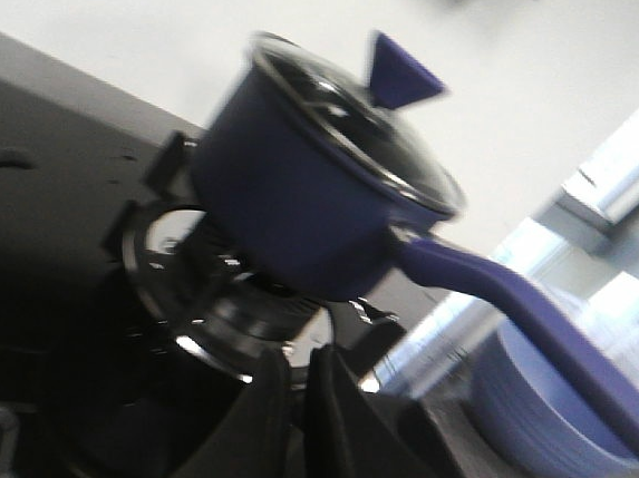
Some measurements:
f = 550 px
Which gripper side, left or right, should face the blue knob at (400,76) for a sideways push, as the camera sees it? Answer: right
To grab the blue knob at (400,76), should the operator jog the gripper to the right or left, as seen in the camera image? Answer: right
